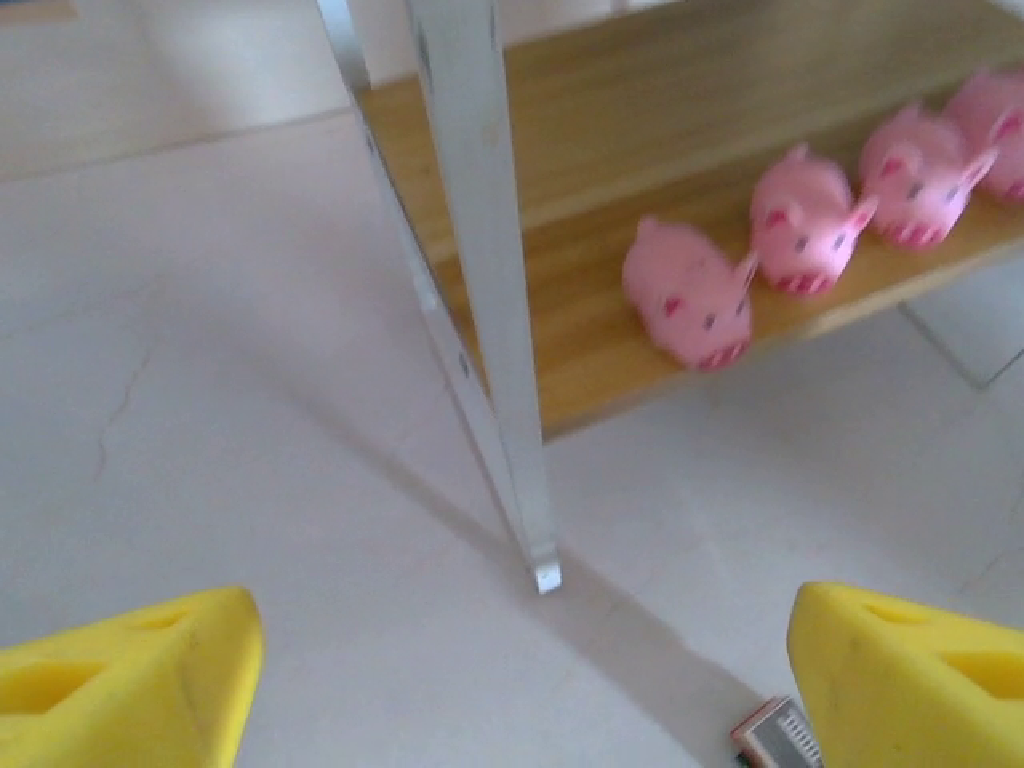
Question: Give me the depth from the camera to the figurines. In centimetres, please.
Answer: 17.9 centimeters

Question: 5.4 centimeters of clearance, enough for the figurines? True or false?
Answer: true

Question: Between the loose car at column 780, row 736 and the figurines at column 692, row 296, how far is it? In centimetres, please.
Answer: 18.7 centimeters

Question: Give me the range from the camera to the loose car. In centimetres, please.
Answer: 24.8 centimeters

